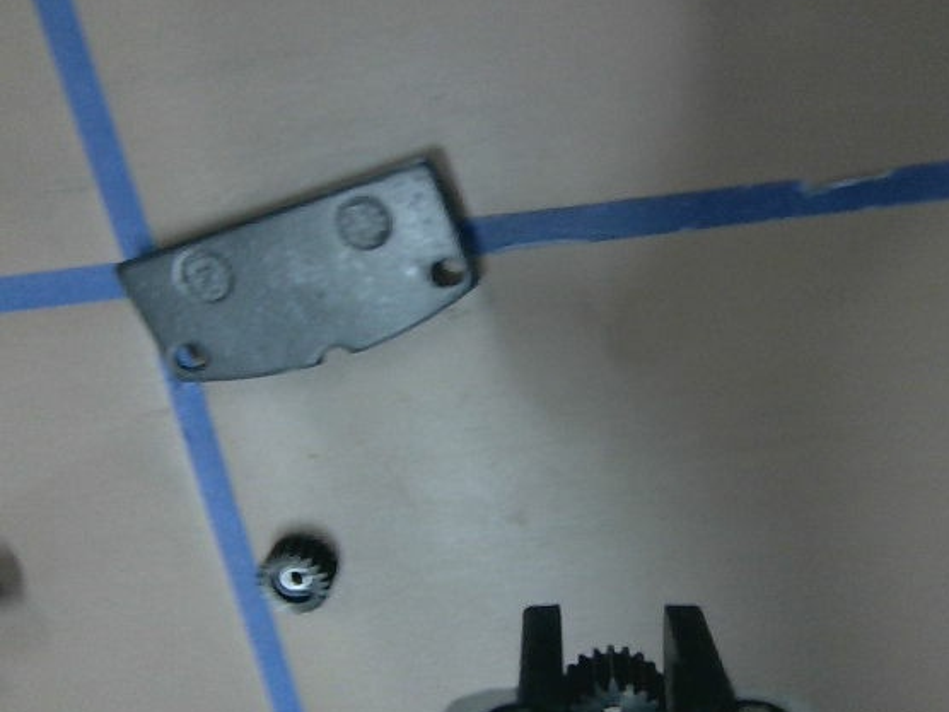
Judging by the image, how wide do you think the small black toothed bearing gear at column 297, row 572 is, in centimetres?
2.0cm
